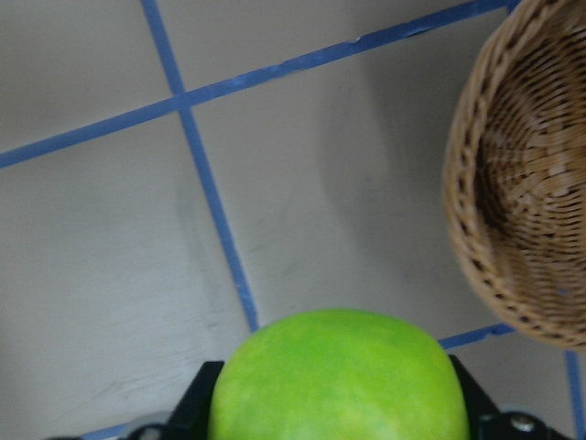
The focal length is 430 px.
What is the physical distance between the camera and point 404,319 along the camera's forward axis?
33.6cm

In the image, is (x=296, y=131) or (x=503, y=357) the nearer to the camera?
(x=296, y=131)

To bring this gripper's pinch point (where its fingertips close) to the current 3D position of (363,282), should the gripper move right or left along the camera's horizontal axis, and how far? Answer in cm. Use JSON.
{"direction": "right", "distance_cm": 4.1}

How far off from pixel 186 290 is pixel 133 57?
17.3cm

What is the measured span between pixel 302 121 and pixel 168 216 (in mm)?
122

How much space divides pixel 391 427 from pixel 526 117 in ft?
0.86

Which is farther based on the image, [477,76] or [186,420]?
[477,76]

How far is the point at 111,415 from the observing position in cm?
35.7

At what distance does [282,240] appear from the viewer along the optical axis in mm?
322

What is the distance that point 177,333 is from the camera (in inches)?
13.36

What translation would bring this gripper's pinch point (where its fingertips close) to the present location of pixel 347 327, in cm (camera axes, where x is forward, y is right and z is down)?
(-4.0, 0.3, -2.7)

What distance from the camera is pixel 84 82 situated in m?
0.30

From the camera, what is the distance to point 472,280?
10.18 inches

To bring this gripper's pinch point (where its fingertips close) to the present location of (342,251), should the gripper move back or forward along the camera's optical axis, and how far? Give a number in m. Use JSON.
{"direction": "forward", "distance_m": 0.164}

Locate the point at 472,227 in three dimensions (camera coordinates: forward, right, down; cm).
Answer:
(24.6, 10.3, 0.4)

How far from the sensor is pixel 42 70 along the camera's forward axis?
0.29 meters

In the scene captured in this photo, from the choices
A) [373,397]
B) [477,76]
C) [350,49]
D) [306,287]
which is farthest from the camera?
[306,287]

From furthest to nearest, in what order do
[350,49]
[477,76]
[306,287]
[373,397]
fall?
[306,287] → [350,49] → [477,76] → [373,397]

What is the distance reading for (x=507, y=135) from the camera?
0.29 m

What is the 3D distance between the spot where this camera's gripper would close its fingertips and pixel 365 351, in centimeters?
5.5

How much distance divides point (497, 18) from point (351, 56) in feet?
0.33

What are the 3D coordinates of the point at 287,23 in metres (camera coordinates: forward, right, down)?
(0.287, -0.005, -0.133)

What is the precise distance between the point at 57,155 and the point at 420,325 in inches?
11.94

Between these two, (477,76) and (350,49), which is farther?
(350,49)

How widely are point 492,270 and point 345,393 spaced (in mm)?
184

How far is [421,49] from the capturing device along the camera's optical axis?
291 millimetres

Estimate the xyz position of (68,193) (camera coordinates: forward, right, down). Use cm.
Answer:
(31.4, -16.7, -1.9)
